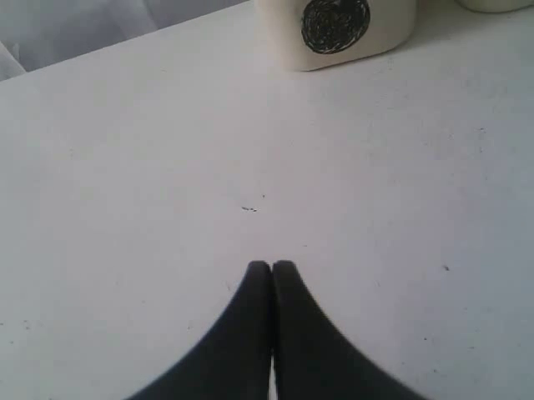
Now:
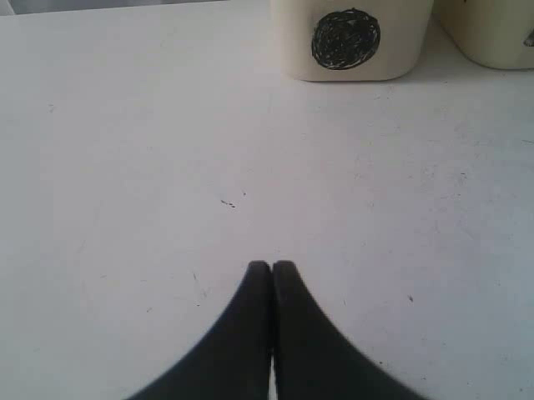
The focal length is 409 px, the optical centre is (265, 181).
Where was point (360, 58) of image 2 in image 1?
[355, 36]
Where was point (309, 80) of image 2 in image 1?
[308, 69]
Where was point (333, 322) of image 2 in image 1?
[370, 307]
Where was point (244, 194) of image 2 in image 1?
[263, 196]
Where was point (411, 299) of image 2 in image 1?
[447, 268]
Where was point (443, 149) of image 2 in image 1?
[456, 109]
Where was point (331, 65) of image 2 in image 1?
[327, 50]
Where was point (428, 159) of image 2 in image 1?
[442, 122]
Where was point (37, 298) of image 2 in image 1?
[86, 334]
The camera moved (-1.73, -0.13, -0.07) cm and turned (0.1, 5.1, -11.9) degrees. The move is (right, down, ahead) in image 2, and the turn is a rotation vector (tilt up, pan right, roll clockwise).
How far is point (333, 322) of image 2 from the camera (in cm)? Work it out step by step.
In image 1: (370, 307)
Lens distortion: small
With the camera's turn undone = (370, 307) rotated by (-0.1, -5.1, 11.9) degrees = (305, 321)
Disparity in x = 305 − 333 = -28 px
Pixels from centre = 305 − 265 = 40 px
Depth = (focal length × move right − pixels from centre × move ahead) / disparity = (409 × (-1.73) − 40 × (-0.07)) / (-28) = (-707.57 − (-2.8)) / (-28) = -704.77 / (-28) = 25.2 cm
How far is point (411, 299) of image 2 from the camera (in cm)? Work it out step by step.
In image 1: (447, 268)
Lens distortion: small
With the camera's turn undone = (447, 268) rotated by (-0.1, -5.1, 11.9) degrees = (384, 297)
Disparity in x = 384 − 411 = -27 px
Pixels from centre = 384 − 265 = 119 px
Depth = (focal length × move right − pixels from centre × move ahead) / disparity = (409 × (-1.73) − 119 × (-0.07)) / (-27) = (-707.57 − (-8.33)) / (-27) = -699.24 / (-27) = 25.9 cm
